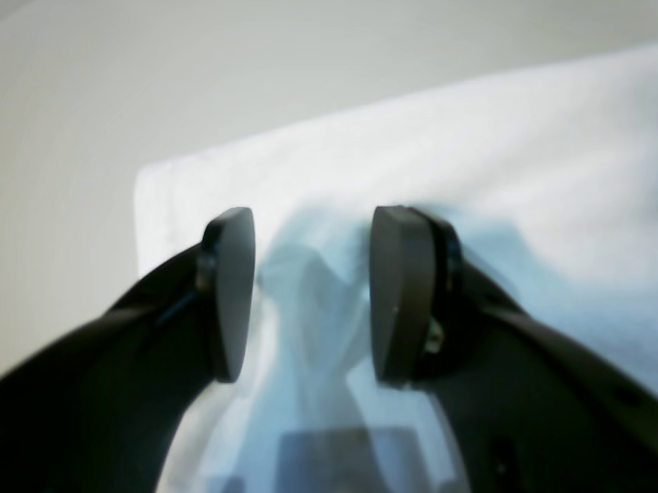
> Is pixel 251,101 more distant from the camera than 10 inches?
No.
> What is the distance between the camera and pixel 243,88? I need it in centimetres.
17.0 centimetres.
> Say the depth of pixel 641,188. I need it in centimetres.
11.7 centimetres.
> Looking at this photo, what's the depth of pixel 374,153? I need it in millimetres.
145 millimetres.
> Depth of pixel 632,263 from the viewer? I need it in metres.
0.113 metres.
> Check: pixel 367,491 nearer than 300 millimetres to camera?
Yes.
